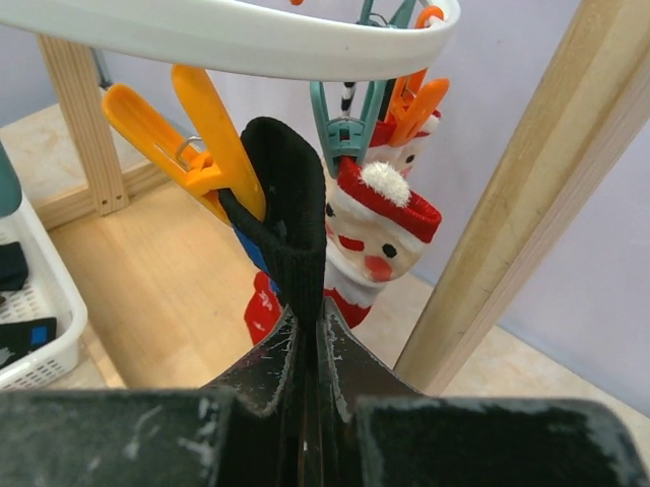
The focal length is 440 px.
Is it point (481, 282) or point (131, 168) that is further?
point (131, 168)

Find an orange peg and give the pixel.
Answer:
(184, 146)

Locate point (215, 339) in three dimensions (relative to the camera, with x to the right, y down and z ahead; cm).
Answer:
(-13.5, 11.9, 54.3)

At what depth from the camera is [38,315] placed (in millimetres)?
544

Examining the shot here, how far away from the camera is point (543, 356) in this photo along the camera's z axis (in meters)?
0.567

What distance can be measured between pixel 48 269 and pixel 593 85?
0.563m

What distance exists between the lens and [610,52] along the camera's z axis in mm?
80

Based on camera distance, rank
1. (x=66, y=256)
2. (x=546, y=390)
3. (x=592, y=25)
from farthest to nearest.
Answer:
1. (x=66, y=256)
2. (x=546, y=390)
3. (x=592, y=25)

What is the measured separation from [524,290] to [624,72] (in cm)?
51.4

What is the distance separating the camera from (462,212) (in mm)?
548

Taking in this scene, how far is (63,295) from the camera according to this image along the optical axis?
0.476 m

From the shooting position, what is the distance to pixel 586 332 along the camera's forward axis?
0.523 metres

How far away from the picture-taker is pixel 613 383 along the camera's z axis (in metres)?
0.537

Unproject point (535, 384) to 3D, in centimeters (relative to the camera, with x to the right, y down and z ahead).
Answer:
(26.2, 17.5, 54.1)

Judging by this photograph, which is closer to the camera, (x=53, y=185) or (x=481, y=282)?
(x=481, y=282)

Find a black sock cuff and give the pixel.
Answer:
[287,202]

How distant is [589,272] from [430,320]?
1.355 ft

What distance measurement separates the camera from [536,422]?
32 mm

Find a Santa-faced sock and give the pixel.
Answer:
(374, 228)

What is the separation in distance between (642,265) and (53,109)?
962 mm
